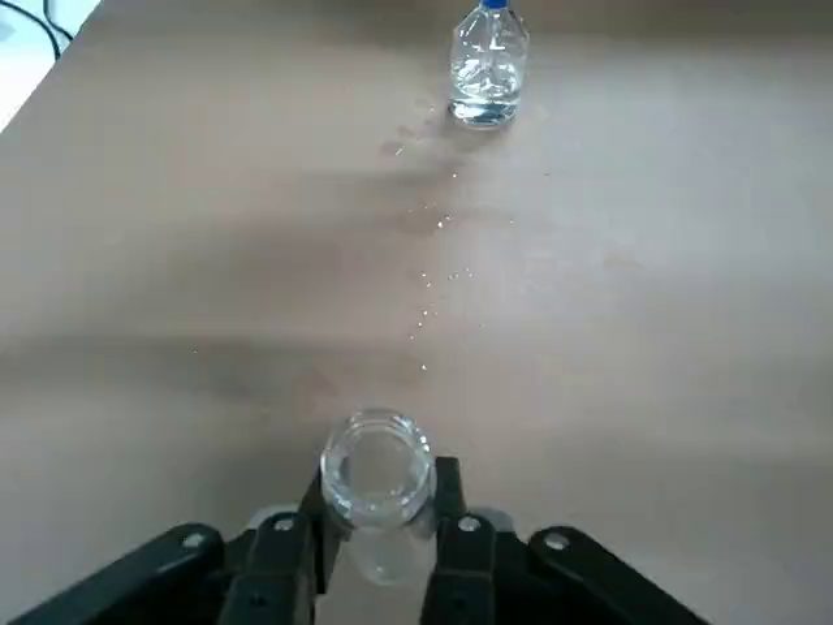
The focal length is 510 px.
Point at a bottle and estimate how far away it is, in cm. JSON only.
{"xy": [490, 48], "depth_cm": 36.5}
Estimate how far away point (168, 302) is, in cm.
31.7
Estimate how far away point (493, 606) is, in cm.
7.8
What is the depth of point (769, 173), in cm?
37.5
